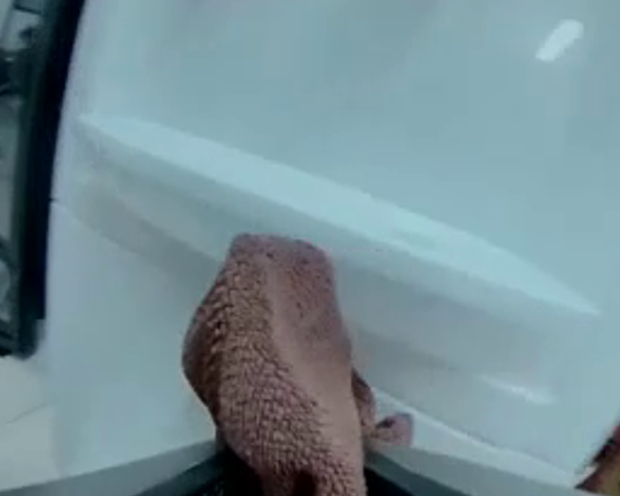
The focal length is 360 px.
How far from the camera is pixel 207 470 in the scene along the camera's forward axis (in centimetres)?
7.6

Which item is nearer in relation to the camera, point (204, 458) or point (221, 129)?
point (204, 458)

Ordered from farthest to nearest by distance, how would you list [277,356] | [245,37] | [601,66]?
[245,37] > [601,66] > [277,356]

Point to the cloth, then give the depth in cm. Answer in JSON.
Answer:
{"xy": [282, 378], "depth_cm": 7.3}

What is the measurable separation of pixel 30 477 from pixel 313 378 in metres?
0.513

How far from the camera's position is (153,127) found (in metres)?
0.185

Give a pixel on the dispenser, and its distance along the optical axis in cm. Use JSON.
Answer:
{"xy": [488, 15], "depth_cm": 12.3}

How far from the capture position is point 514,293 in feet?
0.313

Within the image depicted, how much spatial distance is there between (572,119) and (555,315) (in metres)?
0.073

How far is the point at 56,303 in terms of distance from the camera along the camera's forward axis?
8.22 inches

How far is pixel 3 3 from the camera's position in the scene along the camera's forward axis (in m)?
0.387

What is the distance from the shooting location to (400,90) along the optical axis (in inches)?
5.54

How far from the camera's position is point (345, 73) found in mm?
148

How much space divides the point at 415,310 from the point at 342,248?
37 mm

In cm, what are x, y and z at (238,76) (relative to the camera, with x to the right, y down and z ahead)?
(-3.4, -8.4, 16.7)

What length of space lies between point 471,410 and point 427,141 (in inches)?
4.01

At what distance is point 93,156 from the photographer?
0.559 ft

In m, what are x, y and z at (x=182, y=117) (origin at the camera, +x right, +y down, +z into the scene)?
(-0.066, -0.069, 0.181)

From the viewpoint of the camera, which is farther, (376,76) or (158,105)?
(158,105)
